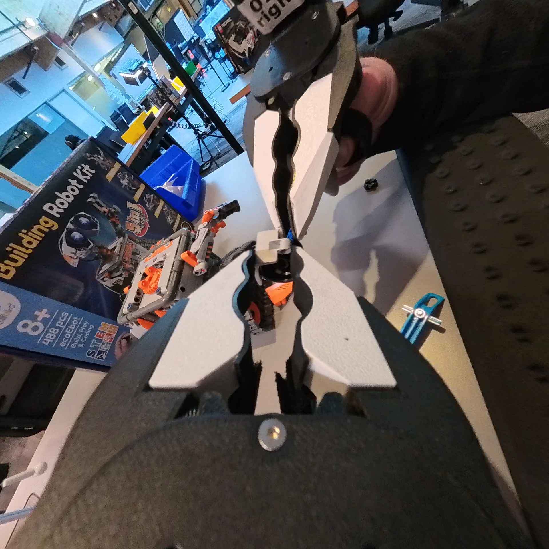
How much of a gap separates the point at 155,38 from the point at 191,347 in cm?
158.0

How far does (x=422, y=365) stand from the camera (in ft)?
0.221

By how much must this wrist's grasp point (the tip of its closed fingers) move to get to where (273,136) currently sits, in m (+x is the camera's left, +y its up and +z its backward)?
(0.001, 0.081, -0.010)

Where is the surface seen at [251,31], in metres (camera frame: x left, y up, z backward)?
(0.122, 1.305, -1.236)

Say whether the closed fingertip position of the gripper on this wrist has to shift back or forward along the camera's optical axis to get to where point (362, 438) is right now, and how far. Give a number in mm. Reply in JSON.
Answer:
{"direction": "back", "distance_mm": 103}

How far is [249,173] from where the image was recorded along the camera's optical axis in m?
0.503

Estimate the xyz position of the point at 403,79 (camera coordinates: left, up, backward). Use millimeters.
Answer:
(-110, 166, -196)

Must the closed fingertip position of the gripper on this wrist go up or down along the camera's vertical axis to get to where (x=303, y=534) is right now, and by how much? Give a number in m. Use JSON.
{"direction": "down", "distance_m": 0.057}

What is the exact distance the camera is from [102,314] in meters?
0.323

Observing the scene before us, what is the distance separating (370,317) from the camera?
84mm

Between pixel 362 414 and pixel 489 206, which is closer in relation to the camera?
pixel 362 414

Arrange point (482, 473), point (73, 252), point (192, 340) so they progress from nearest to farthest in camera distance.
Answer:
point (482, 473) → point (192, 340) → point (73, 252)

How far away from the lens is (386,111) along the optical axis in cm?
19.1

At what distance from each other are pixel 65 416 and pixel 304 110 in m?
0.613

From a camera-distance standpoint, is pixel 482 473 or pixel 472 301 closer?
pixel 482 473

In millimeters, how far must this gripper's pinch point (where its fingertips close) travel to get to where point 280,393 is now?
148

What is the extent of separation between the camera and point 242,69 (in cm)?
149.6

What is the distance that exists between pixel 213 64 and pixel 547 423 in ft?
19.317

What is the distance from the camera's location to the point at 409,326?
183 mm

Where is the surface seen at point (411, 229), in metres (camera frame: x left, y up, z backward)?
(-0.139, 0.046, -0.234)

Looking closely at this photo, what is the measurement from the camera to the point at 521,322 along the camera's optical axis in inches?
5.59

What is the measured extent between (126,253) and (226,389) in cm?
38.1

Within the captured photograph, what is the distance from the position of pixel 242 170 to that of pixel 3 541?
0.746 meters

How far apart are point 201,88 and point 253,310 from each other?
5264 millimetres

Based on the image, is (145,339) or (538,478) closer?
(145,339)

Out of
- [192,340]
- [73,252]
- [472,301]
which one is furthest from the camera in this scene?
[73,252]

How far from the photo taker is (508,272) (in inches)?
6.19
